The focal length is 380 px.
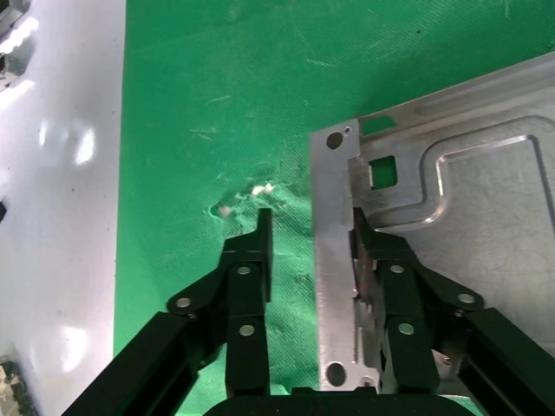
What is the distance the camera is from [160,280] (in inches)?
8.62

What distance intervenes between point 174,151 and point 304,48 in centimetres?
9.3

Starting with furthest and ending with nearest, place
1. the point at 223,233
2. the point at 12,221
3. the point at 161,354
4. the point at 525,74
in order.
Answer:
the point at 12,221
the point at 223,233
the point at 525,74
the point at 161,354

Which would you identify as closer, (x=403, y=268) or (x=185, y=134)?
(x=403, y=268)

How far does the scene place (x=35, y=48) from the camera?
419mm

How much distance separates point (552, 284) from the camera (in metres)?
0.134

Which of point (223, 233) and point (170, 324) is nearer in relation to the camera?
point (170, 324)

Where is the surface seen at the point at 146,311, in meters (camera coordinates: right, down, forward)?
(-0.076, 0.061, 0.222)

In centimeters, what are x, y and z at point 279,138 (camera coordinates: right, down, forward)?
(0.1, -3.6, 19.4)

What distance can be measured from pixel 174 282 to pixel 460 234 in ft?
0.492

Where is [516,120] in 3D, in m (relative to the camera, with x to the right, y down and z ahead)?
(0.093, -0.034, 0.145)

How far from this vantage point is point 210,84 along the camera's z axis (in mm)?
217

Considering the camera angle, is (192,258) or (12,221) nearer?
(192,258)

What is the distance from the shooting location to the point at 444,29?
0.165 meters

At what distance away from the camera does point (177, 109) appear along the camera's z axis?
8.90 inches

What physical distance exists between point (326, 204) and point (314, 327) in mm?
61

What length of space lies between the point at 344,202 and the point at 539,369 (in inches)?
3.42

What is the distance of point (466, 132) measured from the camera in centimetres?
15.3

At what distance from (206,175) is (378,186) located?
0.314ft

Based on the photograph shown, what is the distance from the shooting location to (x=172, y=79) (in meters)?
0.230

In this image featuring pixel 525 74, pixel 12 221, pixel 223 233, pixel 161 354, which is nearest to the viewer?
pixel 161 354

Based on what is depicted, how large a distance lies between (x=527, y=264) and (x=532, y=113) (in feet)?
0.190

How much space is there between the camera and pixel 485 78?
0.477 feet
